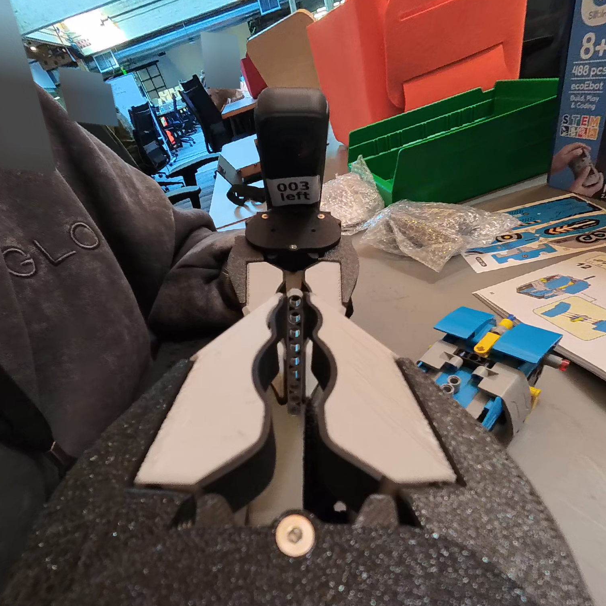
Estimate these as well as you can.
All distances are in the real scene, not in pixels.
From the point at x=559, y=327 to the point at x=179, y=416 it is 297mm.
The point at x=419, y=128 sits 619mm from the camera.
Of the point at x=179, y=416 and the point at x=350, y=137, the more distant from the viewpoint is the point at x=350, y=137.
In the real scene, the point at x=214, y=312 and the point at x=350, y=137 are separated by 440mm, point to point.
